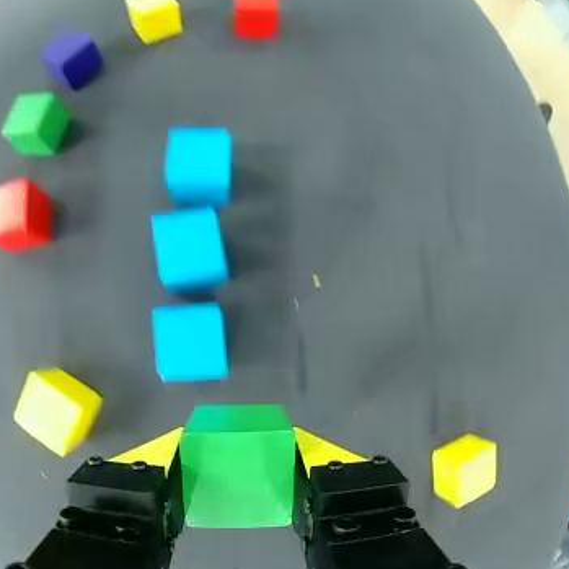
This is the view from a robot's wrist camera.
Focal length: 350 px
**Question:** Which way, right or left, should you tell someone standing behind the camera and facing the same way to turn so the blue cube at (x=186, y=331) is straight ahead?
a. left b. right
**Answer:** a

**Question:** After a 90-degree clockwise rotation of the image, is the yellow cube at (x=56, y=410) positioned above or below the blue cube at (x=186, y=331)?
a. above b. below
**Answer:** a

**Question:** Gust hitting the yellow cube at (x=56, y=410) on its centre-facing side: would it move right or left in the photo?
a. right b. left
**Answer:** b

